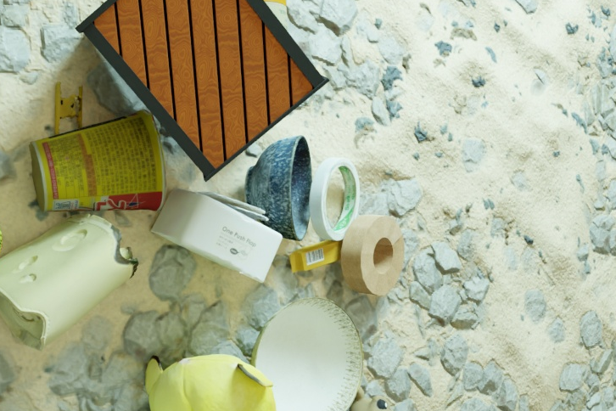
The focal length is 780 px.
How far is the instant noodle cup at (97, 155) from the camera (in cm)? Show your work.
Edge pixels: (32, 160), (163, 160)
Physical size ≈ 12.5 cm
Size in pixels = 163 - 32 = 131 px
Depth = focal length × physical size / size in pixels = 780 × 12.5 / 131 = 74.4 cm
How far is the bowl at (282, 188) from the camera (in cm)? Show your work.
Edge pixels: (294, 136), (288, 239)
Physical size ≈ 11.1 cm
Size in pixels = √((294 - 288)² + (239 - 136)²) = 103 px
Depth = focal length × physical size / size in pixels = 780 × 11.1 / 103 = 84.1 cm
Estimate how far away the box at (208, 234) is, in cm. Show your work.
Edge pixels: (164, 202), (277, 253)
Physical size ≈ 12.7 cm
Size in pixels = √((277 - 164)² + (253 - 202)²) = 124 px
Depth = focal length × physical size / size in pixels = 780 × 12.7 / 124 = 79.9 cm
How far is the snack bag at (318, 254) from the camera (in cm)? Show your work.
Edge pixels: (289, 263), (340, 248)
Physical size ≈ 6.2 cm
Size in pixels = √((340 - 289)² + (263 - 248)²) = 53 px
Depth = focal length × physical size / size in pixels = 780 × 6.2 / 53 = 91.2 cm
